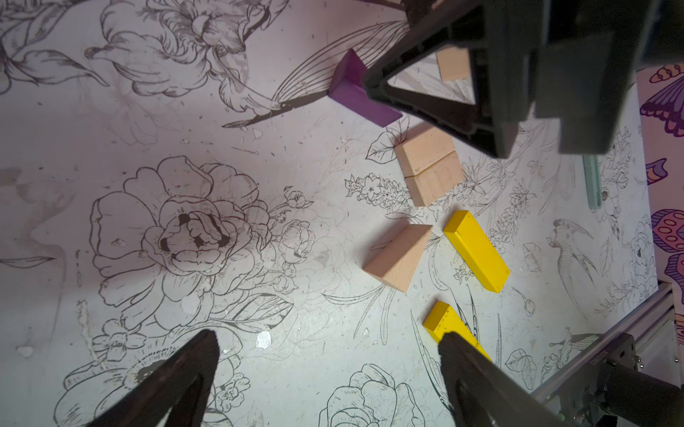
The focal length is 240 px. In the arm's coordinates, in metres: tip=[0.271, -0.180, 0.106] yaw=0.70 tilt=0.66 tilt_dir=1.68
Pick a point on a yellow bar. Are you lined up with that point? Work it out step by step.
Yellow bar: at (464, 233)
Spot straight below the gripper: (280, 287)
Offset right in the picture: about 0.180 m
Offset up in the picture: about 0.037 m
Picture right, in the arm's axes = (cos(yaw), sin(yaw)) = (cos(0.70), sin(0.70)) = (0.765, 0.644)
Picture up, in the arm's axes = (-sin(yaw), cos(yaw)) = (-0.644, 0.765)
Move = offset right * picture right + offset up * picture up = 0.180 * (0.765, 0.644) + 0.037 * (-0.644, 0.765) = (0.114, 0.144) m
New position = tip + move = (0.271, -0.180) + (0.114, 0.144) = (0.385, -0.036) m
Length of the move = sqrt(0.114^2 + 0.144^2) = 0.184 m
Lined up (within 0.02 m)? 0.184 >= 0.02, so no
